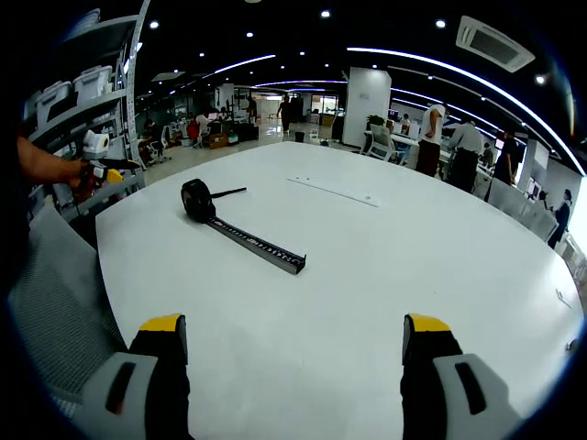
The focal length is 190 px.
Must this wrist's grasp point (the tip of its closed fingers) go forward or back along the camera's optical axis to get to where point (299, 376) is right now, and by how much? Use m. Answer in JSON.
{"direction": "forward", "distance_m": 0.038}

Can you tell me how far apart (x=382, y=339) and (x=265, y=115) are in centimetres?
652.5

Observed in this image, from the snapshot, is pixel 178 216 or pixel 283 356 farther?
pixel 178 216

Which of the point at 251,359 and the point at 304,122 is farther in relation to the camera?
the point at 304,122

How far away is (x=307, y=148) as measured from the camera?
1.058 m

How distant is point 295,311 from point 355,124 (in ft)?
18.998

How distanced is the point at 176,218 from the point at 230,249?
196mm

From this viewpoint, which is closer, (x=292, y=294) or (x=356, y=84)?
(x=292, y=294)

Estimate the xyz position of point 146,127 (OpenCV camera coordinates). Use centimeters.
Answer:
(-331.9, -219.8, 288.3)

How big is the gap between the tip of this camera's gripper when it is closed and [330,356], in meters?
0.109

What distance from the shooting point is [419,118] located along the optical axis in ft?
15.906

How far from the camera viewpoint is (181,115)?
474.7 cm

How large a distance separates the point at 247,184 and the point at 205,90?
6.910 meters

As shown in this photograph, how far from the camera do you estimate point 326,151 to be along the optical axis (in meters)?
0.998

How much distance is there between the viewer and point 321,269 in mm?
299

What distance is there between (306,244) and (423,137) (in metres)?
2.676

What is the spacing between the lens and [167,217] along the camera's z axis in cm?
40.3

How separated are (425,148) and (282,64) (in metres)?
5.061

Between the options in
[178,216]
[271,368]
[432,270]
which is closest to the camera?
[271,368]

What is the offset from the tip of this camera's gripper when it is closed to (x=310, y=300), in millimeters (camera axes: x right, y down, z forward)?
(14, 37, 126)

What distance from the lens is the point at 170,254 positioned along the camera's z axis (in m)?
0.302

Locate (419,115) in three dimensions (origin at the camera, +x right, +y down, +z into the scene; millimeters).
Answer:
(4156, -3814, 4786)

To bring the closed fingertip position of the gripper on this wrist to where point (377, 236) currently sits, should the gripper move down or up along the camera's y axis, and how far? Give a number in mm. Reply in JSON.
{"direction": "up", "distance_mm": 42}

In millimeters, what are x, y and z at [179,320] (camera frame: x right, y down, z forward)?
(-69, 54, 89)

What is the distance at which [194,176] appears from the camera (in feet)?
2.083

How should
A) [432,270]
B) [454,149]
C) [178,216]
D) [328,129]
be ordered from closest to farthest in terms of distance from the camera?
[432,270]
[178,216]
[454,149]
[328,129]

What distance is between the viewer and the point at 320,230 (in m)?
0.386
